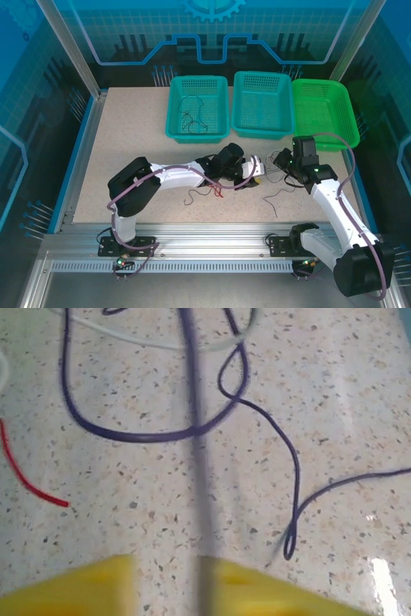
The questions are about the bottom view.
* **point 180,441 z distance from camera:** 221mm
* **shallower of point 13,321 and point 12,463:** point 12,463
* **point 325,362 z-depth:** 243mm
* **point 101,475 → point 404,417 length:** 158mm
* **line length point 82,392 to point 180,441:** 63mm
* **estimated depth of point 404,417:** 229mm
* **point 82,392 range from camera:** 233mm
* **depth of point 101,475:** 212mm
